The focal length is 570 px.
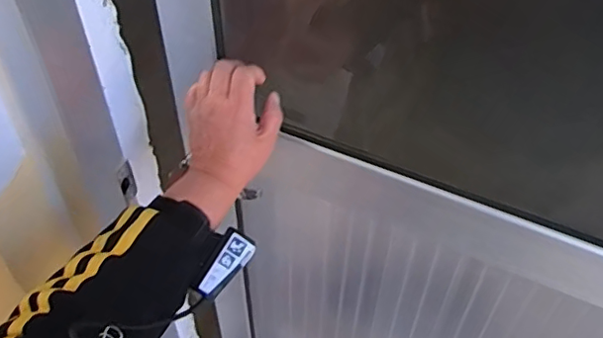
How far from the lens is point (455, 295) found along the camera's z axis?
71.8cm

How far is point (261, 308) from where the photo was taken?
3.294ft

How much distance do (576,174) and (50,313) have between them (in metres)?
0.936

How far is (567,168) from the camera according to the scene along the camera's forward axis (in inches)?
41.63

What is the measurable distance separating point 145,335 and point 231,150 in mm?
183

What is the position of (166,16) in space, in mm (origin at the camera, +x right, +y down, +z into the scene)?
(-148, -168, 623)

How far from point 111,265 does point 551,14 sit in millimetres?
897

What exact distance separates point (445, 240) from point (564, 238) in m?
0.146

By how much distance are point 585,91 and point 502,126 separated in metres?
0.162

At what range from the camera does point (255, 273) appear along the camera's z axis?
3.103 feet

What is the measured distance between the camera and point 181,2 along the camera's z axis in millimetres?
623

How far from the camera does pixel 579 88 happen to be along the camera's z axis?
103.5 cm

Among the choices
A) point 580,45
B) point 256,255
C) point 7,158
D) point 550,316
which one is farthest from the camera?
point 580,45

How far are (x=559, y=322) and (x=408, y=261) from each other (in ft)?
0.617

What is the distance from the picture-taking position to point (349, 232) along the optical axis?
0.756 m

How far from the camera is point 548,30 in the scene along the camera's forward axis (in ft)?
3.380

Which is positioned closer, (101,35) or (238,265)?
(238,265)

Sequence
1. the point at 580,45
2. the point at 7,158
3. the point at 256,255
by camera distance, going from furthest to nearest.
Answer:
1. the point at 580,45
2. the point at 256,255
3. the point at 7,158

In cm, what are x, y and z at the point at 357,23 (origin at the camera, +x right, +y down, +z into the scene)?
(10.0, -26.0, 100.0)

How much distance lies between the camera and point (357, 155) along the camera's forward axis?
604 mm

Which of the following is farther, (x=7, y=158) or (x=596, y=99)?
(x=596, y=99)

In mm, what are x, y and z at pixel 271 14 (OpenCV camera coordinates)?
(-37, -193, 703)
